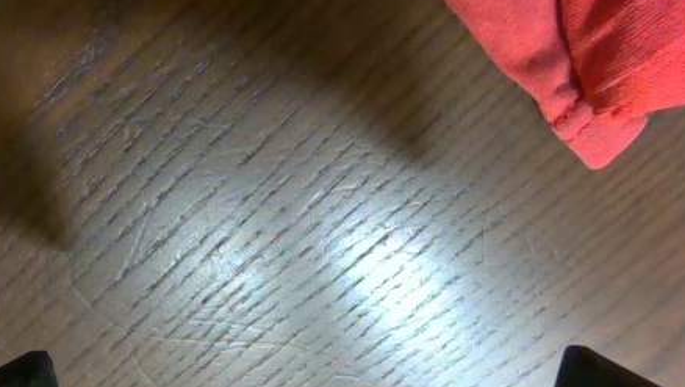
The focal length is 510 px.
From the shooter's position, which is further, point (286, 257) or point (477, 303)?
point (477, 303)

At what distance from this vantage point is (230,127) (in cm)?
10.5

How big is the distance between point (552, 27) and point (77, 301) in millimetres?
121

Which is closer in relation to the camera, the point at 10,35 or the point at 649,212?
the point at 10,35

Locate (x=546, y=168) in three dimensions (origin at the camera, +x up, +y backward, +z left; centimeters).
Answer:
(0.6, -12.7, -4.9)

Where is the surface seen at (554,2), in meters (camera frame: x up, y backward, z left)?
(0.038, -0.104, -0.042)

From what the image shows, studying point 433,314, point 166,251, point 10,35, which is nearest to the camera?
point 10,35

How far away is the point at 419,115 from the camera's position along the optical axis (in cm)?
11.4

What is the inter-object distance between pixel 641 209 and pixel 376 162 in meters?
0.08

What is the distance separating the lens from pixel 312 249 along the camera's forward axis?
0.12 meters

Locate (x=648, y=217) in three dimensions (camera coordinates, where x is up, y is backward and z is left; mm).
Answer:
(-6, -142, -82)

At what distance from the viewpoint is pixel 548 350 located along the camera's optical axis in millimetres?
157

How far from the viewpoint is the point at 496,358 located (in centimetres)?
15.4

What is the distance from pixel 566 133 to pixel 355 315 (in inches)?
2.66

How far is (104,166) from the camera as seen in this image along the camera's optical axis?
0.338ft

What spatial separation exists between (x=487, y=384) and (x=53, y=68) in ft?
0.48

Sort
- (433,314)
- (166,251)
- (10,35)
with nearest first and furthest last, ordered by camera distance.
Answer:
1. (10,35)
2. (166,251)
3. (433,314)

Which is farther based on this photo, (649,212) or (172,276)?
(649,212)

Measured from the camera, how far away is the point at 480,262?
0.447 ft

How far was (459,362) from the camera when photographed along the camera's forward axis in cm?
15.2

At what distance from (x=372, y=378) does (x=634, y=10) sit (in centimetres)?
11.0

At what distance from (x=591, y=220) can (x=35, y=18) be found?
0.448 feet

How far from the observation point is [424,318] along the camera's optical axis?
0.462 ft
